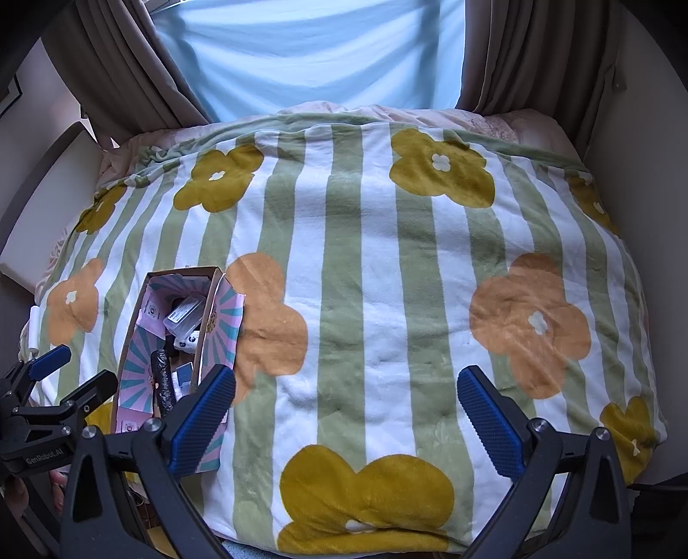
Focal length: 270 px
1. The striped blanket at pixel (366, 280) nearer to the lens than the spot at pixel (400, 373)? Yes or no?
No
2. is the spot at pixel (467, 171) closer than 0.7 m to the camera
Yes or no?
Yes
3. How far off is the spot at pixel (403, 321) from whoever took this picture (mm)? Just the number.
427
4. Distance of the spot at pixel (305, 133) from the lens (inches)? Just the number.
23.5
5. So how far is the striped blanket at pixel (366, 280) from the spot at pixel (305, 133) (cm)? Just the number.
44.1
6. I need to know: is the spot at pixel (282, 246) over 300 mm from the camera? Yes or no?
Yes
